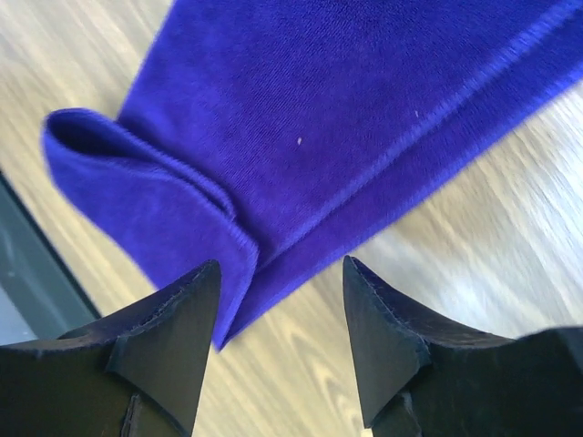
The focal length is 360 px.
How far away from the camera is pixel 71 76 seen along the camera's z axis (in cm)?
25.5

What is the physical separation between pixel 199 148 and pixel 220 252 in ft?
0.21

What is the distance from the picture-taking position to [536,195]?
14.6 cm

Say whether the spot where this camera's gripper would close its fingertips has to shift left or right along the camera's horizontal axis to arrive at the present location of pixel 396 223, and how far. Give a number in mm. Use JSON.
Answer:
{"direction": "right", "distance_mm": 56}

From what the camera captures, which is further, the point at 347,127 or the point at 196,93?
the point at 196,93

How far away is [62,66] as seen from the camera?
25.6cm

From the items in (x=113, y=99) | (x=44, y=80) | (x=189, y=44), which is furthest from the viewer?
(x=44, y=80)

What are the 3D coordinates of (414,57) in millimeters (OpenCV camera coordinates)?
(50, -67, 146)

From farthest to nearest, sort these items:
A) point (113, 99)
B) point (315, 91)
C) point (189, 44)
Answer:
point (113, 99), point (189, 44), point (315, 91)

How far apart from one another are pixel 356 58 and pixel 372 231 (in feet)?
0.27

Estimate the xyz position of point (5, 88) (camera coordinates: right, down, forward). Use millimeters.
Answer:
(-242, -111, 298)

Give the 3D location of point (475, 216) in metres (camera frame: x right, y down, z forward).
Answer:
(0.081, -0.002, 0.159)

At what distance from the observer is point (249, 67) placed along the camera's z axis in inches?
7.13

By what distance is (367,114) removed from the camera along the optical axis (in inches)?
6.34

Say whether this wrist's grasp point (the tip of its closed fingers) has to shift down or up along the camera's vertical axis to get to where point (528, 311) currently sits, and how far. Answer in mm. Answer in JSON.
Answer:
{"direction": "down", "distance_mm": 22}

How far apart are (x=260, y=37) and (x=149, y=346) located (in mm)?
151

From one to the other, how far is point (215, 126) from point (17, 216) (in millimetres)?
285

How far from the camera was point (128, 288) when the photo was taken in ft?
0.99

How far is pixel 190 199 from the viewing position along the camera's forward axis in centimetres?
21.6

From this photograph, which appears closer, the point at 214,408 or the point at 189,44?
the point at 189,44

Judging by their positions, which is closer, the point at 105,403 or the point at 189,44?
the point at 105,403

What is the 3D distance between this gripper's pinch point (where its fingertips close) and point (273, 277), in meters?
0.07

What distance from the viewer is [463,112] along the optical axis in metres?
0.15

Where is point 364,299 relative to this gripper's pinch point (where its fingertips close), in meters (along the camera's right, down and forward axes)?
(0.026, 0.004, -0.045)

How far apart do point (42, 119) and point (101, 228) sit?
112mm

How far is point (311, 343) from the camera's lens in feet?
0.74

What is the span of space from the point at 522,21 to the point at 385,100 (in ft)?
0.18
